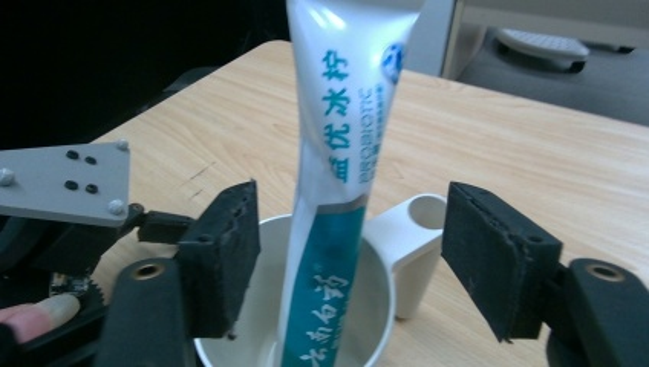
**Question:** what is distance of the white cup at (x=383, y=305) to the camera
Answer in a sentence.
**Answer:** It's roughly 5.0 inches from the lens.

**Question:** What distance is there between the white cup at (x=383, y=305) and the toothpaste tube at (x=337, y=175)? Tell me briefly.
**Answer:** Around 2.7 inches.

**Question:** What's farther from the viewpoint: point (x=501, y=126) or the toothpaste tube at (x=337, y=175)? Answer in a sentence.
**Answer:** Point (x=501, y=126) is further.

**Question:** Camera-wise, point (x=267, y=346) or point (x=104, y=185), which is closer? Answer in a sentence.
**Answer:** Point (x=104, y=185) is closer to the camera.

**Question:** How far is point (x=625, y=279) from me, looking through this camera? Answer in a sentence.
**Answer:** Its depth is about 2.4 inches.

